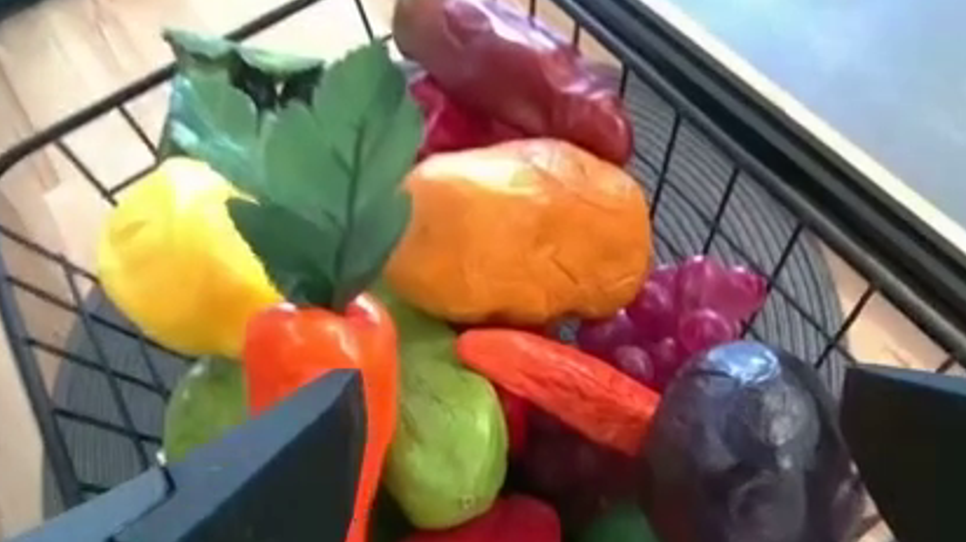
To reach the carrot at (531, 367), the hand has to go left.
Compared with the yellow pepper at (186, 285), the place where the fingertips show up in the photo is lower.
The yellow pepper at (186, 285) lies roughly 15.6 cm from the fingertips.
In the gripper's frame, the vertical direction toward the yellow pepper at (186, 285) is down.
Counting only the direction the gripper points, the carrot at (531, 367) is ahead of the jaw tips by 10.6 cm.
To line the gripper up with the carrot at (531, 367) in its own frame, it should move 1.2 cm to the left and 5.2 cm down.
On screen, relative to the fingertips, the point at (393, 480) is lower.
